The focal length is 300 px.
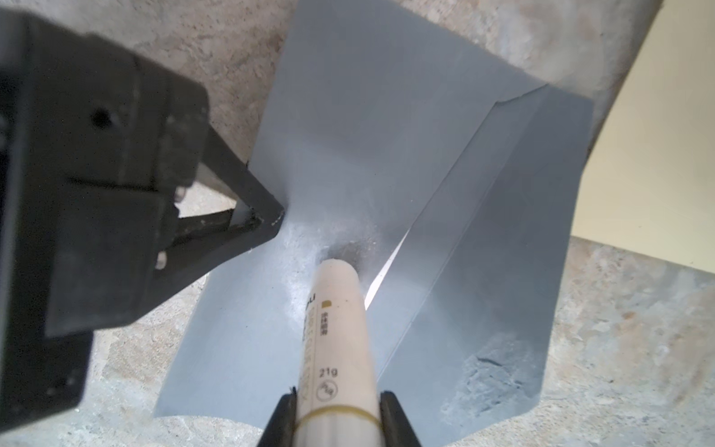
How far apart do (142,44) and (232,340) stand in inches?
5.73

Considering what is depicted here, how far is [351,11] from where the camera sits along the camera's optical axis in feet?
0.439

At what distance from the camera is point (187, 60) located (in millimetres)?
138

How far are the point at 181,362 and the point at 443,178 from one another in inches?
6.83

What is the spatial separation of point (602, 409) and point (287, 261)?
0.611ft

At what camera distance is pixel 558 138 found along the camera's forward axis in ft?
0.468

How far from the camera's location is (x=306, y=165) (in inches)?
5.72

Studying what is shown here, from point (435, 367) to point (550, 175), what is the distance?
10.5 centimetres

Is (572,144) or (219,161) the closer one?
(219,161)

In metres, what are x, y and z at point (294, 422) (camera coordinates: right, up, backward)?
(-0.017, -0.049, -0.077)

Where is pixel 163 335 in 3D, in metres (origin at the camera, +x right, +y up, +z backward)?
(-0.114, -0.061, -0.166)

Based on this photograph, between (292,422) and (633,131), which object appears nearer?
(292,422)

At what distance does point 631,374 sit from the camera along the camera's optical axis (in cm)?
16.9

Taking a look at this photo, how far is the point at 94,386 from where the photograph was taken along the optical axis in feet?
0.569

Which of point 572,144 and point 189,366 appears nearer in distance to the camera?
point 572,144

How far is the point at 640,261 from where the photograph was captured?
15.6 centimetres

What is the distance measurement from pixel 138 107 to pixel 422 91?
0.386 ft

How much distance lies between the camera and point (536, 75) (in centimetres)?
14.0

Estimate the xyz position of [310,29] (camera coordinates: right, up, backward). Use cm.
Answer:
(-2.2, 7.9, -13.5)

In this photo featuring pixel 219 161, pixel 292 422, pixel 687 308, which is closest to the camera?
pixel 292 422

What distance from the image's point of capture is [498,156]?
0.145 m

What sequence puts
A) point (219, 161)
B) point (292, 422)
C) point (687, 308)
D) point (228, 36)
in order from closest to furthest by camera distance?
point (292, 422) → point (219, 161) → point (228, 36) → point (687, 308)

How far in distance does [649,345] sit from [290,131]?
8.07 inches
